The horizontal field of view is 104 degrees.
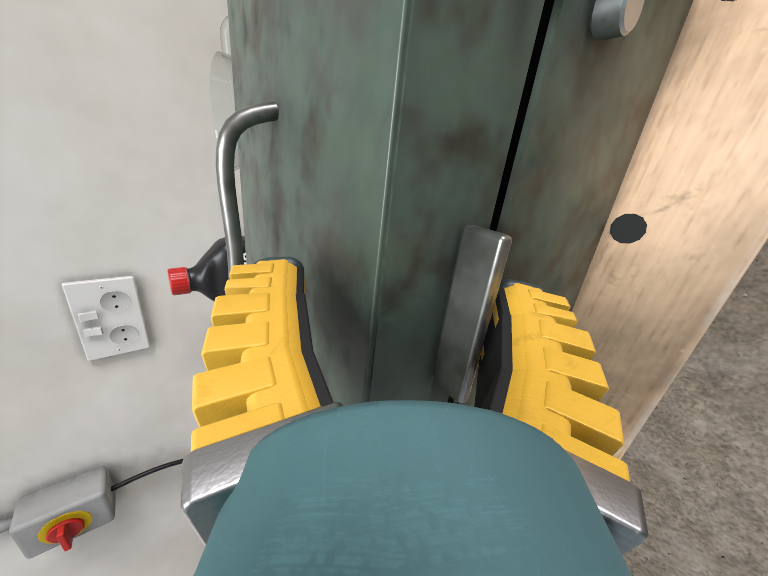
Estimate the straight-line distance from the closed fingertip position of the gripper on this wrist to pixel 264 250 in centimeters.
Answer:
12.8

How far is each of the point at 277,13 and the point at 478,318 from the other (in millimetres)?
154

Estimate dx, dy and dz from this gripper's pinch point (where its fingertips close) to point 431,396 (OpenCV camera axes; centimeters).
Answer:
(1.7, 4.1, 2.2)

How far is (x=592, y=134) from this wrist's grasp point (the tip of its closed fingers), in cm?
12.5

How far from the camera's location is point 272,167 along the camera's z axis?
165 millimetres

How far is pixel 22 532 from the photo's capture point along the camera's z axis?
50.2 cm

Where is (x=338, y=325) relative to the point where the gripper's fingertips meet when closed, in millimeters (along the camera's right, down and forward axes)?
(-24, 6, 5)

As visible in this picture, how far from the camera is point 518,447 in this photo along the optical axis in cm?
4.2

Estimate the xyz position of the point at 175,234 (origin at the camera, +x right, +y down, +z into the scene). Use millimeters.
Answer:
(-365, -94, 524)

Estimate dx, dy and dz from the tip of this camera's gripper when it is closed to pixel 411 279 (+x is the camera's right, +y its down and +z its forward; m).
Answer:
(0.004, -0.013, -0.015)

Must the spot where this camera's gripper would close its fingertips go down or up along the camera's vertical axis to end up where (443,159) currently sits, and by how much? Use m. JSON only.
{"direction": "up", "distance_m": 0.049}

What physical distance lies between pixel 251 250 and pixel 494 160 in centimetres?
19.8

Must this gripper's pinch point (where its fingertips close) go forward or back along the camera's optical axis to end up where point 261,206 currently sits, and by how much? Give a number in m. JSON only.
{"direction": "forward", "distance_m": 0.078}

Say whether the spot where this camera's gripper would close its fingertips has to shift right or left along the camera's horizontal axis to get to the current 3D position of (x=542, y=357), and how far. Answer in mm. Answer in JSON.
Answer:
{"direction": "right", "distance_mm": 37}

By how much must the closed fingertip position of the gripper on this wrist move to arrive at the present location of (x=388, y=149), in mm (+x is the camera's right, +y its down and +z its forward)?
(-4, -47, -37)

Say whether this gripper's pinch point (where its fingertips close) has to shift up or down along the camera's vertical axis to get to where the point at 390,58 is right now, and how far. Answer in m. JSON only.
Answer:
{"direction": "up", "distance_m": 0.067}

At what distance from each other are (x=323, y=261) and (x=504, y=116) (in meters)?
0.084

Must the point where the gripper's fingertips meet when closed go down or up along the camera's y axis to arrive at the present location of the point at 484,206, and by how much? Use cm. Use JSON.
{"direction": "up", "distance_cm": 4.0}

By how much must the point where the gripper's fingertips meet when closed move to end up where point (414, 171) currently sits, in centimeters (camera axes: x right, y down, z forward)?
(0.3, -4.4, -3.1)

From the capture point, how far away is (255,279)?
96 mm
